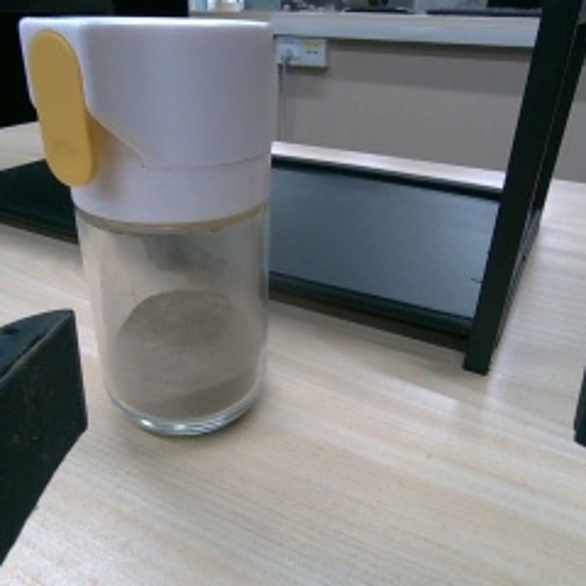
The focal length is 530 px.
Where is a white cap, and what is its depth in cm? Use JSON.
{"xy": [157, 152], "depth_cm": 14.9}
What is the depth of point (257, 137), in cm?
16.2
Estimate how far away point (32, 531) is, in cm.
16.4
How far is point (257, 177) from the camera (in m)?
0.171
